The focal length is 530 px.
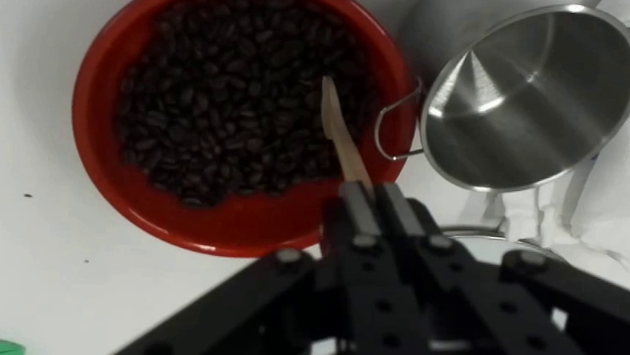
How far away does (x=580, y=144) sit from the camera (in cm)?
26.2

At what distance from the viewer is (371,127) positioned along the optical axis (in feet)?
0.899

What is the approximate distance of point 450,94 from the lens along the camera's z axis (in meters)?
0.295

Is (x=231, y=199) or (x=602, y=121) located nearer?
(x=602, y=121)

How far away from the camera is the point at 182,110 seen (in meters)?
0.270

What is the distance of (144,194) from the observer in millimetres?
276

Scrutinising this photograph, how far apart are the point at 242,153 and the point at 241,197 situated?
0.029 meters

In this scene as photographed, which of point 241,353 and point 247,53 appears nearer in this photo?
point 241,353

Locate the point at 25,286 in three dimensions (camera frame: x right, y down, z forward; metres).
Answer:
(-0.217, 0.082, 0.387)

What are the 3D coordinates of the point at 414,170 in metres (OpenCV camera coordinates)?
(0.062, -0.005, 0.347)

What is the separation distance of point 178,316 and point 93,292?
335 mm

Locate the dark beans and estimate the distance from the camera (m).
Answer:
[233, 92], 0.271 m

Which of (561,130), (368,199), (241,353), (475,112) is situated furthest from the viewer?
(475,112)

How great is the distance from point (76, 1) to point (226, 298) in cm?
22.0

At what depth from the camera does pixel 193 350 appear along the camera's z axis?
0.090 meters

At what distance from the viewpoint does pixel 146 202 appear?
0.900 ft

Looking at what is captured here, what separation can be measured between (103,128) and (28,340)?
0.868 feet

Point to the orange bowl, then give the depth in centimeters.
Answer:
[240, 224], 29.7 centimeters

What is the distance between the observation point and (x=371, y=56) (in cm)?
24.9
